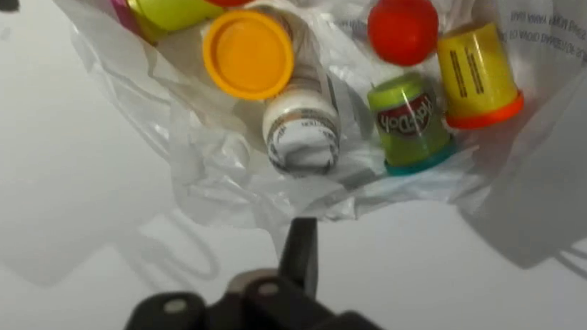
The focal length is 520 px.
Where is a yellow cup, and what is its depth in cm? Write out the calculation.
Position in the image: (476, 72)
Endpoints: (458, 32), (491, 125)
Size in pixels = √((491 - 458)² + (125 - 32)²) = 99 px
Real size ≈ 6.0 cm
Depth = focal length × real size / size in pixels = 520 × 6.0 / 99 = 31.5 cm
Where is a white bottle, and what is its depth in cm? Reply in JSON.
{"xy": [301, 136], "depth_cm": 28.9}
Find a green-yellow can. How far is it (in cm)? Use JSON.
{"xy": [408, 121], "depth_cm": 33.4}
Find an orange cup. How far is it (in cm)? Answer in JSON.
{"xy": [248, 55], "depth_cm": 29.9}
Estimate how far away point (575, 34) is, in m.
0.296
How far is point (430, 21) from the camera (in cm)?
31.1
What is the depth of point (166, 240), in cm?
42.5
